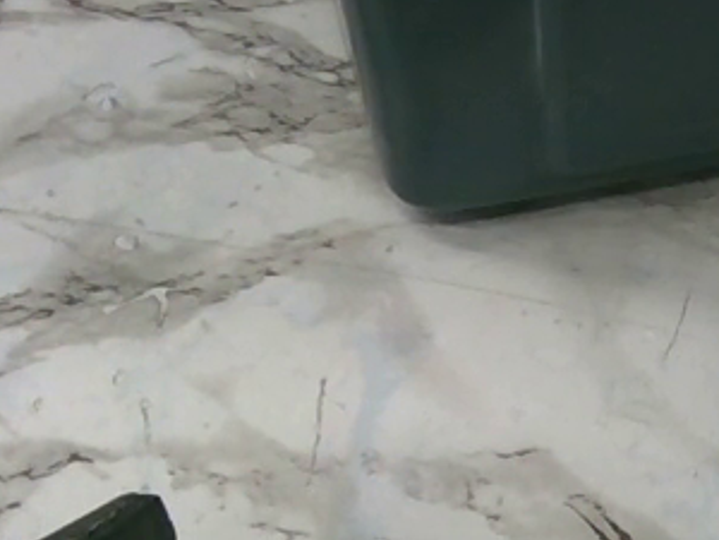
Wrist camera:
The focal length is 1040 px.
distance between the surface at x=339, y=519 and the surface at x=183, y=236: 3 in
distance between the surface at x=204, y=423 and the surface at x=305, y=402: 1 in
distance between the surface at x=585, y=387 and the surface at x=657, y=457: 1 in
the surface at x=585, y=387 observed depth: 9 in
